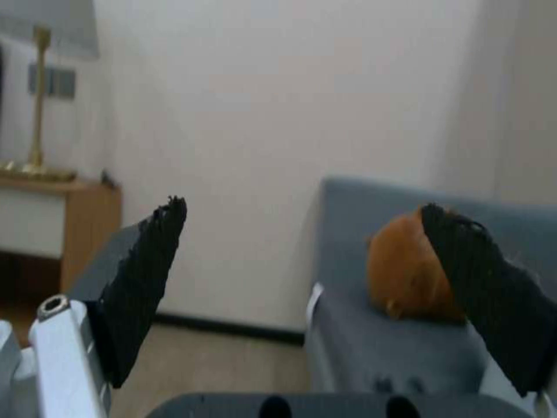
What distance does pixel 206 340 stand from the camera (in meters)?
1.184

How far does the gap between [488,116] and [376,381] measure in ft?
3.912

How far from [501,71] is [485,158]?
0.288 m

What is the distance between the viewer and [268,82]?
47.16 inches

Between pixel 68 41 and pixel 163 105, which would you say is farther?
pixel 163 105

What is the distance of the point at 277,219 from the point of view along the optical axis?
1.231 meters

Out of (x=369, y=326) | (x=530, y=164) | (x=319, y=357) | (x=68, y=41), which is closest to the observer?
(x=369, y=326)

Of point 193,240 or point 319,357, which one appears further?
point 193,240

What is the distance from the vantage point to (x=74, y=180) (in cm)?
101.6

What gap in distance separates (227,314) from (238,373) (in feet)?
0.813

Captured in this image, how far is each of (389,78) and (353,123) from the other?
0.212m

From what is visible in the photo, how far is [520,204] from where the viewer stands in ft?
3.650

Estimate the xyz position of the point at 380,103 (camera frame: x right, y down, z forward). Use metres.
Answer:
(0.442, -0.346, 1.214)

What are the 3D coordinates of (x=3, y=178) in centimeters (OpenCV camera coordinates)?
(-82.0, -7.0, 83.9)

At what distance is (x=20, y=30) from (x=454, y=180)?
5.498ft

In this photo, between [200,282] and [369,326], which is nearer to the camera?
[369,326]

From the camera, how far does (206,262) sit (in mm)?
1228

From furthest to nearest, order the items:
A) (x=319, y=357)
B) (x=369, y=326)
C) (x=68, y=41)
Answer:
(x=68, y=41), (x=319, y=357), (x=369, y=326)

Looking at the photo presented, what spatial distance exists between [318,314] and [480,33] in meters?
1.165

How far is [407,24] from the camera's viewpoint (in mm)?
1198

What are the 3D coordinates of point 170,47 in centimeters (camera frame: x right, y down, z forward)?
(-45.2, -51.3, 118.0)

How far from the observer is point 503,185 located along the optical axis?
47.44 inches

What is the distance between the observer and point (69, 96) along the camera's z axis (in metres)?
1.177
